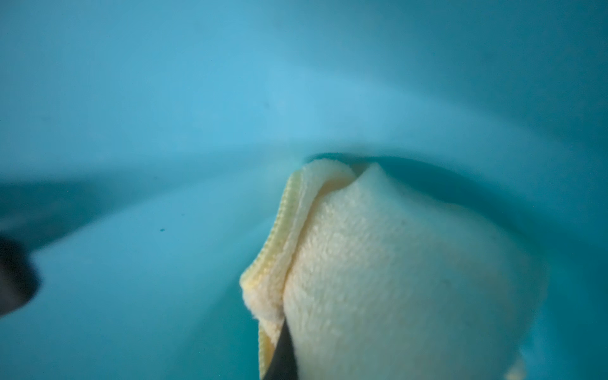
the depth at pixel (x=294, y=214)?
The distance from the camera to pixel (x=294, y=214) is 6.7cm.
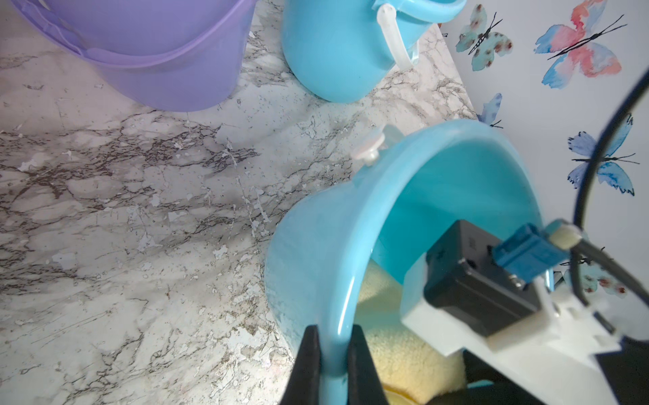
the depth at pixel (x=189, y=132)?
The distance from the camera to pixel (x=189, y=132) is 26.7cm.
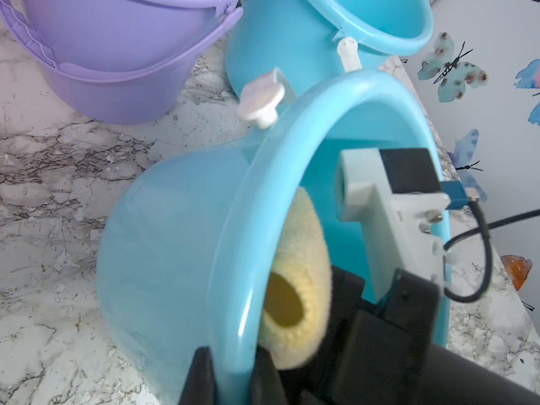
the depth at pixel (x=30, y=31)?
The distance from the camera to pixel (x=30, y=31) is 20.7cm.
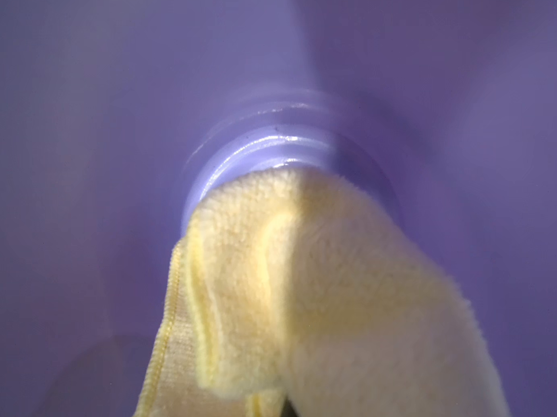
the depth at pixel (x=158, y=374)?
The distance from the camera to pixel (x=158, y=374) is 10.6cm.
